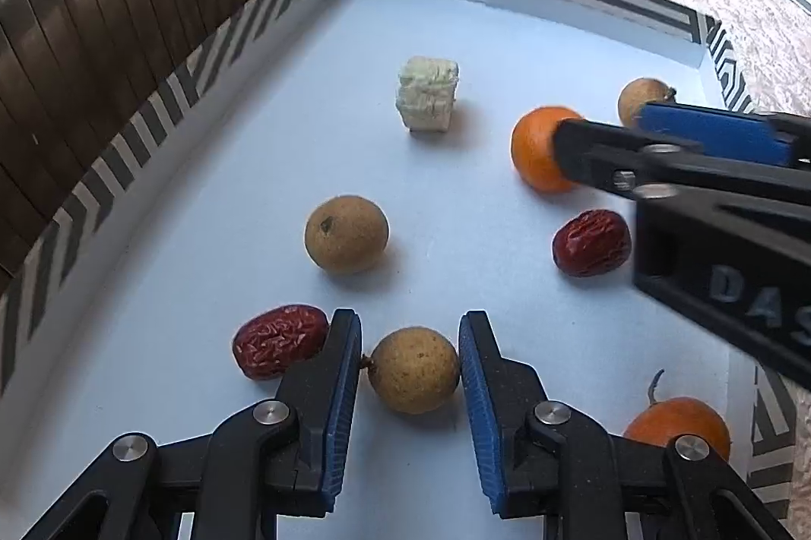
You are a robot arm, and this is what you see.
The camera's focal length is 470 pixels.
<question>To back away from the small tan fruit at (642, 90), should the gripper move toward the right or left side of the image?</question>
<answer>left</answer>
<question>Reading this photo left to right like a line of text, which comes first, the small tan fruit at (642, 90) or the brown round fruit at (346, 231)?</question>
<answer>the brown round fruit</answer>
